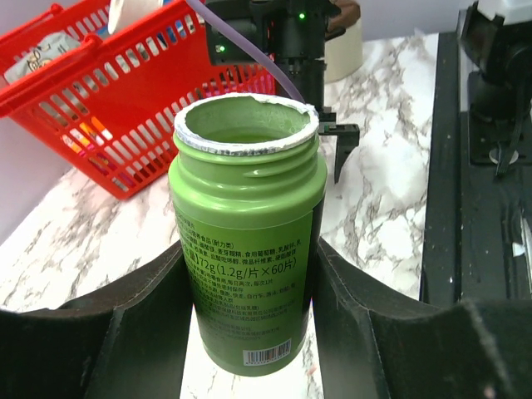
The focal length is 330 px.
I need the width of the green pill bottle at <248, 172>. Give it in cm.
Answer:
I'd say 4.4 centimetres.
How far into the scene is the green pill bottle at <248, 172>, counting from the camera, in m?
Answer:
Roughly 0.082 metres from the viewpoint.
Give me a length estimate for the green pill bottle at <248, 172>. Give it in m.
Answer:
Best guess, 0.104 metres.
